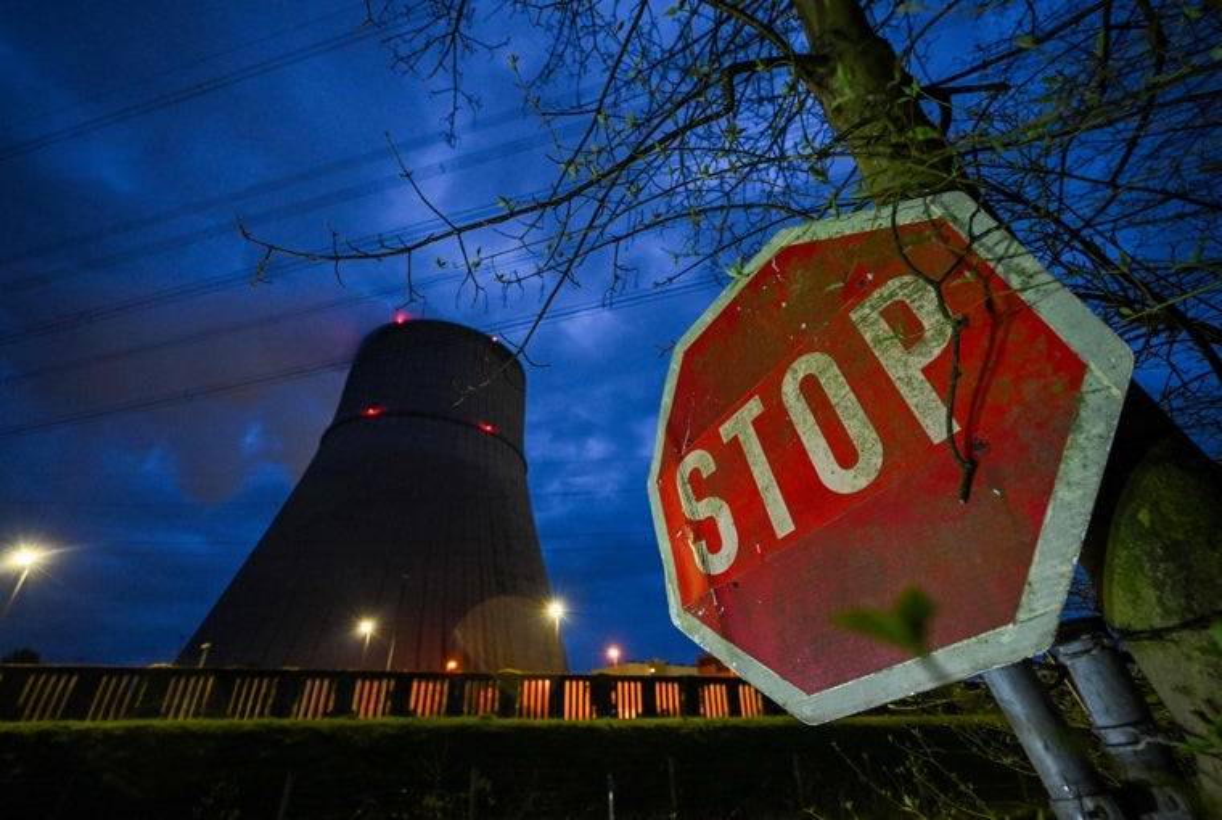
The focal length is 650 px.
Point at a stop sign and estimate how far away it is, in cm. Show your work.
Location: (881, 455)
Edges: (751, 682), (1007, 233)
Apparent span = √((1007 − 751)² + (682 − 233)²) = 517 px
Real span ≈ 88.0 cm
Distance = focal length × real span ÷ apparent span = 650 × 88.0 ÷ 517 = 110.6 cm
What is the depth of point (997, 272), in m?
1.02
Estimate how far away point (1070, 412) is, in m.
0.89
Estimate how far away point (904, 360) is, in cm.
112.1
